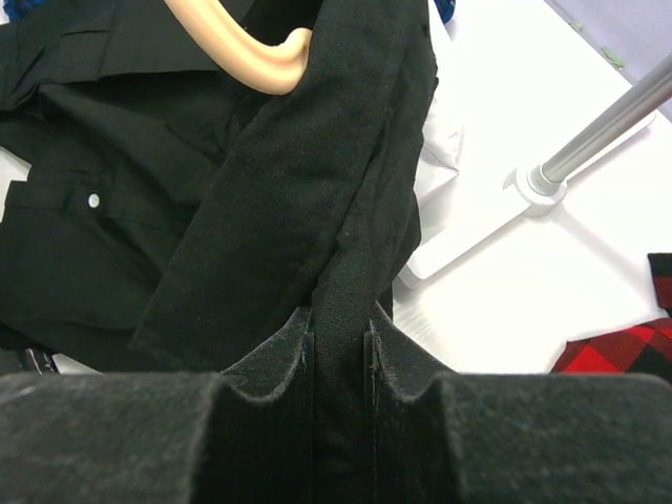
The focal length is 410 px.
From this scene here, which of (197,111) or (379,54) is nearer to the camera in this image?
(379,54)

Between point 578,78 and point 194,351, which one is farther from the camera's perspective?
point 578,78

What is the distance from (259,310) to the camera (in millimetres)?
132

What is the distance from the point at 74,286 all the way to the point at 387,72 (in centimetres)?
31.2

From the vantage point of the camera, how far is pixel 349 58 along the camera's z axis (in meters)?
0.11

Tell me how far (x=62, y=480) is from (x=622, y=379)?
0.04 meters

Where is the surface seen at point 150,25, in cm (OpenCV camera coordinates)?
(-17.2, -20.7, 36.3)

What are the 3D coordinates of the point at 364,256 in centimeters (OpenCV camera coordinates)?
(0.6, 0.0, 11.9)

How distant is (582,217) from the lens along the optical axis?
43.8 cm

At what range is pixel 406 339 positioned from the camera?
98 mm

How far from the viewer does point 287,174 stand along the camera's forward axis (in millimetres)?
109

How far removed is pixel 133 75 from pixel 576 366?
46.1 cm

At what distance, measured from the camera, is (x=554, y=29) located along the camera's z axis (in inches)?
21.19

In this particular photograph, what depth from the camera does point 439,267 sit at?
1.259 ft

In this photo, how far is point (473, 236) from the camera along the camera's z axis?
1.311ft

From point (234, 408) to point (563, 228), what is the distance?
461 mm

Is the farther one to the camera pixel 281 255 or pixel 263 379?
pixel 281 255

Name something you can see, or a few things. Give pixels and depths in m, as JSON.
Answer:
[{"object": "shirt", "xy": [316, 190], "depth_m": 0.112}]
